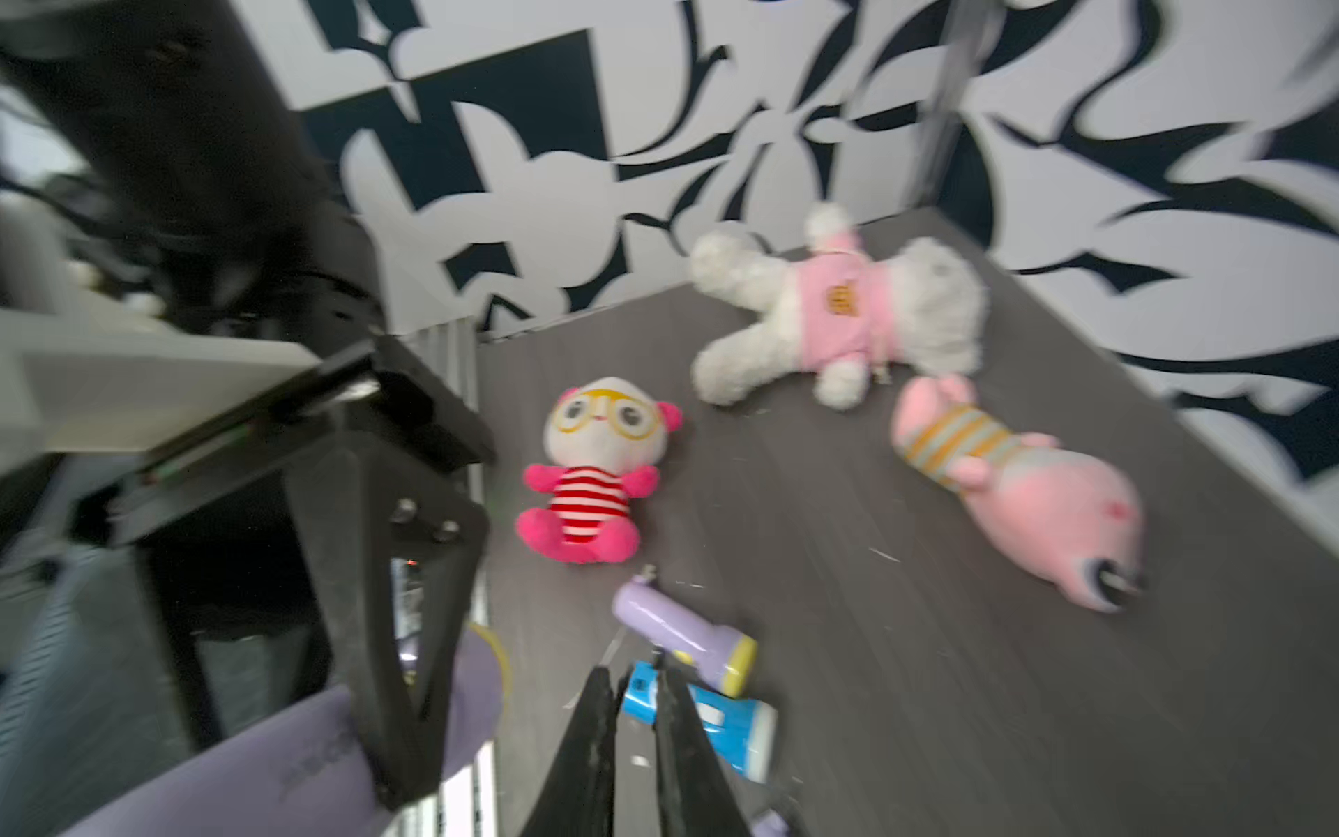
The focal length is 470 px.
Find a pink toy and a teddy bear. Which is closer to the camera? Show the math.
Pink toy: at (1053, 503), depth ≈ 34.8 cm
Teddy bear: at (853, 312), depth ≈ 49.7 cm
Comparison: 34.8 < 49.7
Answer: pink toy
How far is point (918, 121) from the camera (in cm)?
67.2
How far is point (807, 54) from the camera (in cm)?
57.6
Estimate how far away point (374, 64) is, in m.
0.482
